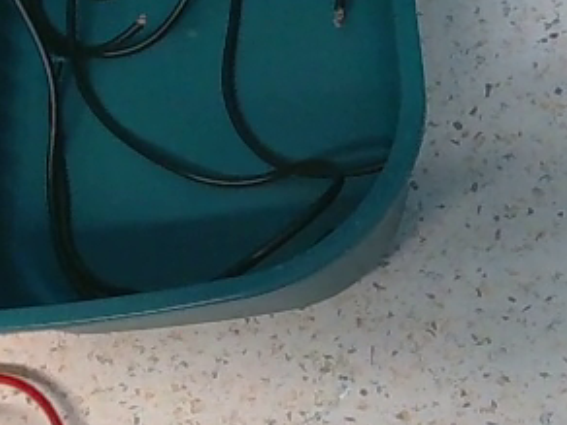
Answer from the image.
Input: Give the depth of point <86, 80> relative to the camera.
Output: 11.3in.
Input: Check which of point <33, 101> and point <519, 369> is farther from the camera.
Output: Point <33, 101>.
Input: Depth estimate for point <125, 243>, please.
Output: 10.4in.
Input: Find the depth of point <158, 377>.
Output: 9.7in.
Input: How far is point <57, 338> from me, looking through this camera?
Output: 10.2in.
